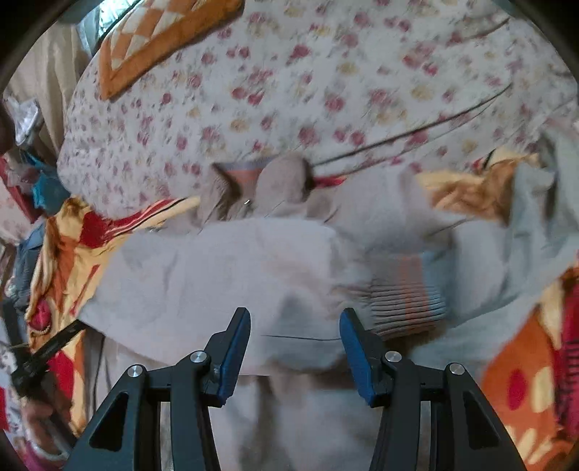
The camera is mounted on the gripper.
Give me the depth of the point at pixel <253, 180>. 30.1 centimeters.
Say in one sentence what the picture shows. Rumpled grey fabric, probably clothing, lies on a colourful patterned cloth in front of a pale floral covering, with black gripper fingers at the bottom.
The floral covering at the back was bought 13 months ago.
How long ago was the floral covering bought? 13 months ago
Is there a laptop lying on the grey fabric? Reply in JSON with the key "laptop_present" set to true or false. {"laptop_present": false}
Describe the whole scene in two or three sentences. Grey cloth is spread loosely over a bright orange, red and yellow patterned fabric. Behind it is a pale covering printed with small pink flowers, with an orange and cream checked piece at the upper left. Black gripper fingers reach in from the bottom, and another dark mechanical part is visible at the left edge.
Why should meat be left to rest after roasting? Resting helps the meat keep its juices when it is cut.
